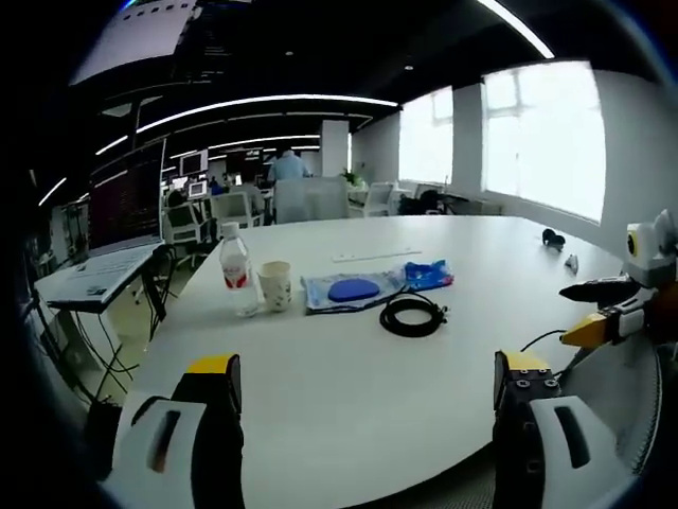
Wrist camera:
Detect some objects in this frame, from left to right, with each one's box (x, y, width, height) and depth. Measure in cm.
office chair: [166, 203, 43, 66]; 211.8 cm
office chair: [210, 192, 53, 38]; 207.4 cm
clear plastic water bottle: [219, 223, 39, 94]; 35.0 cm
white paper cup: [258, 261, 33, 51]; 37.7 cm
office chair: [273, 178, 36, 46]; 125.6 cm
office chair: [303, 176, 46, 45]; 131.4 cm
blue oval object: [328, 279, 52, 23]; 46.8 cm
green potted plant: [342, 168, 20, 19]; 367.5 cm
office chair: [351, 182, 44, 35]; 278.9 cm
coiled black cable: [379, 291, 69, 46]; 43.8 cm
blue plastic package: [404, 260, 49, 31]; 52.8 cm

